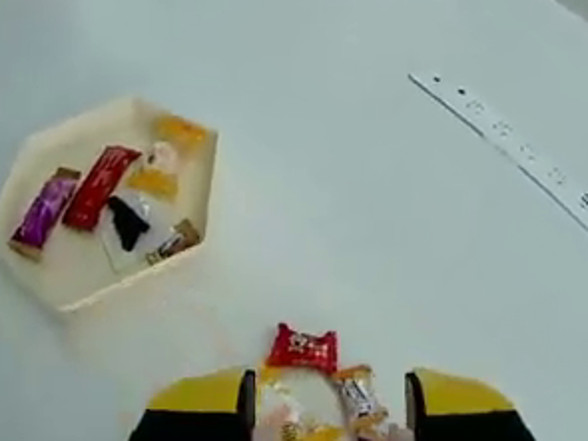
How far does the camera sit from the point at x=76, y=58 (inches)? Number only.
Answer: 18.9
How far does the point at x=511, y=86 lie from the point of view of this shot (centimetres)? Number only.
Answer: 48.1
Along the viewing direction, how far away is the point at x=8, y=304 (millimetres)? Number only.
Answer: 278
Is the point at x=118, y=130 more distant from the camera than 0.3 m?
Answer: yes
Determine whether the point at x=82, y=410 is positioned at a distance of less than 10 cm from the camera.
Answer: no
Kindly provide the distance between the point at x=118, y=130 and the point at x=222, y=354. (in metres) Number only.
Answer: 0.244
